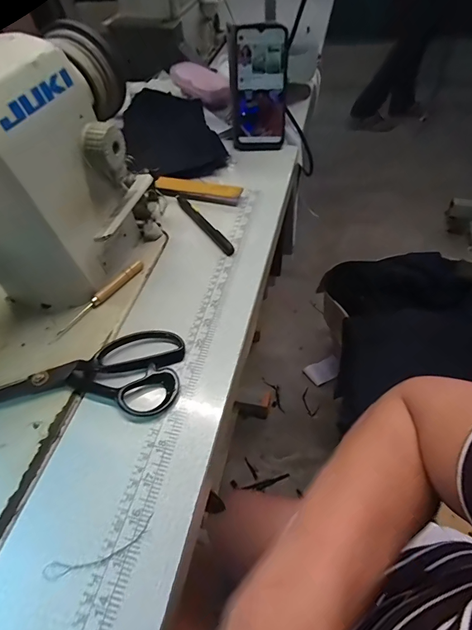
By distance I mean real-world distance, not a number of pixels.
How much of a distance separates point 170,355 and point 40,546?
0.17 metres

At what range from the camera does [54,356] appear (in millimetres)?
356

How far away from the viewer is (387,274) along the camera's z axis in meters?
0.86

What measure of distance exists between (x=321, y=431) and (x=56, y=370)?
905 mm

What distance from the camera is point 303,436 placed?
3.531 ft

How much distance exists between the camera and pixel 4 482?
29.3 cm

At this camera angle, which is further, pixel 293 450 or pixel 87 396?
pixel 293 450

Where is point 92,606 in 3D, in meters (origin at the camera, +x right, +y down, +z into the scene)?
(-0.091, 0.185, 0.243)

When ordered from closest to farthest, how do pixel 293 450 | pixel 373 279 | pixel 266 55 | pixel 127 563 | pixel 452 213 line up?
pixel 127 563 → pixel 266 55 → pixel 373 279 → pixel 293 450 → pixel 452 213

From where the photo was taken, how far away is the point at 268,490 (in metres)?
1.00

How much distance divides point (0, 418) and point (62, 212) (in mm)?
186

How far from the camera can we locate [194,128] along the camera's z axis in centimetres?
56.7

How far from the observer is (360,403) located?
2.244ft

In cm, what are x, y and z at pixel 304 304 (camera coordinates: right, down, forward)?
(25.5, -3.8, 136.8)

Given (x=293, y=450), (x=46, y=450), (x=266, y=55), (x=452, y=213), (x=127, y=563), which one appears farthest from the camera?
(x=452, y=213)

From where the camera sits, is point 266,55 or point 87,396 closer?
point 87,396

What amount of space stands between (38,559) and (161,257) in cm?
30.2

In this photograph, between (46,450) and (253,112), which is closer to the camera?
(46,450)

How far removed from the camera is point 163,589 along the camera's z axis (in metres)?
0.25

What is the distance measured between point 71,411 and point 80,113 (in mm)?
263

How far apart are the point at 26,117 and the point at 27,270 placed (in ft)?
0.45

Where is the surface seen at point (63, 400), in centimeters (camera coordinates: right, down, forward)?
(-15.1, 7.5, 33.0)

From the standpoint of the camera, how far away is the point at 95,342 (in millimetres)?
365
